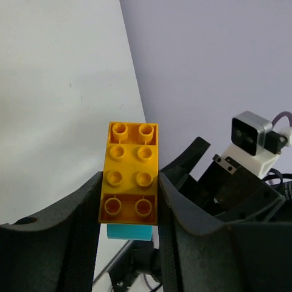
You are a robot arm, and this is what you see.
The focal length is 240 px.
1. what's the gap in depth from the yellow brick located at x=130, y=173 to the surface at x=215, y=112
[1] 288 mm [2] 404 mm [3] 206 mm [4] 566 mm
4
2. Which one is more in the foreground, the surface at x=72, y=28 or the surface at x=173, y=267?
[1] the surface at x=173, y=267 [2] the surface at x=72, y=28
1
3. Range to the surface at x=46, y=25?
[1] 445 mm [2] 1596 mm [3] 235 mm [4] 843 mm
1
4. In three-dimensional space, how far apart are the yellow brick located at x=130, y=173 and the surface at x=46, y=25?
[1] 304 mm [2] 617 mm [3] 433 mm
3
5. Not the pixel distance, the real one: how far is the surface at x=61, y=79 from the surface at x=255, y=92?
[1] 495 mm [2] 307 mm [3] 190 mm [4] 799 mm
1
